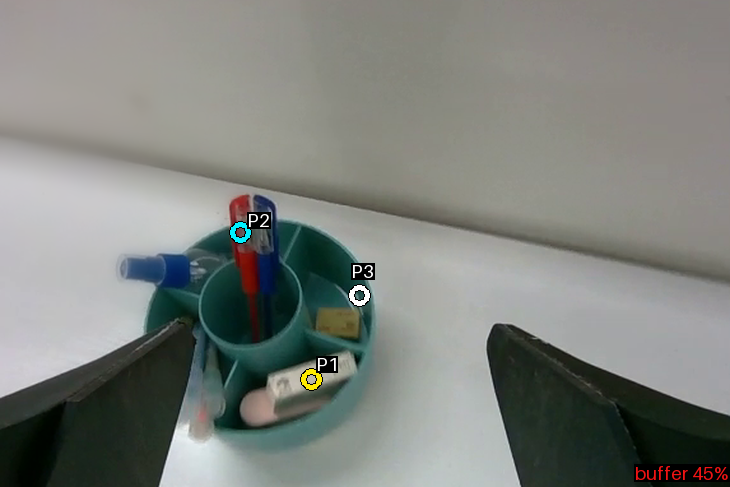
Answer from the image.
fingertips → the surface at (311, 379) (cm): 15
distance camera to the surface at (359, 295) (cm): 35
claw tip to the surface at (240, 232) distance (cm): 15
